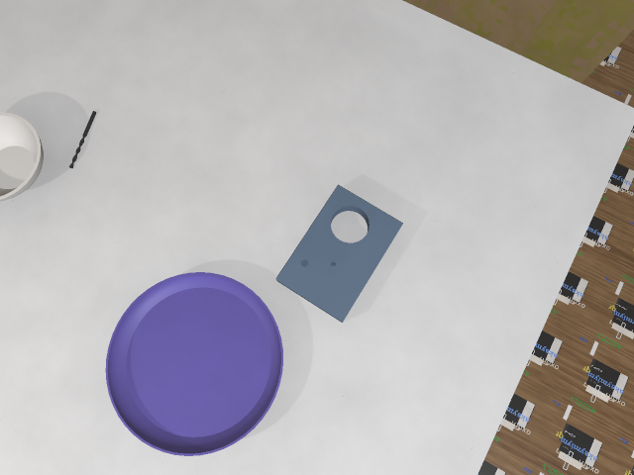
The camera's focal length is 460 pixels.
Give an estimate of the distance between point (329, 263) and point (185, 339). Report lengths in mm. Approx. 136 millimeters
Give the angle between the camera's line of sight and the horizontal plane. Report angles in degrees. Approx. 76 degrees
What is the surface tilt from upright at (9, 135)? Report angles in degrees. Approx. 41 degrees
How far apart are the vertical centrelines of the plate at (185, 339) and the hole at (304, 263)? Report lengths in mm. Approx. 118 millimeters
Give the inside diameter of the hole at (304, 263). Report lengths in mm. Approx. 6 millimeters
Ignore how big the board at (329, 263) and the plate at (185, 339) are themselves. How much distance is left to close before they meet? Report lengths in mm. Approx. 20 millimeters
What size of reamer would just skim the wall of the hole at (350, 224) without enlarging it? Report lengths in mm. Approx. 33 millimeters
